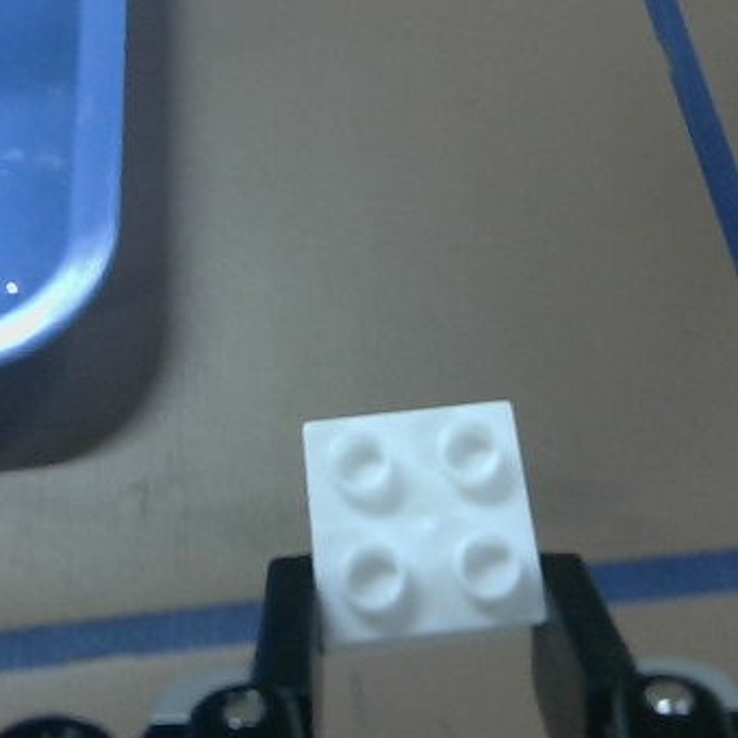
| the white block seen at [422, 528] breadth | 0.030 m |
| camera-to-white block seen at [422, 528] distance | 0.142 m |
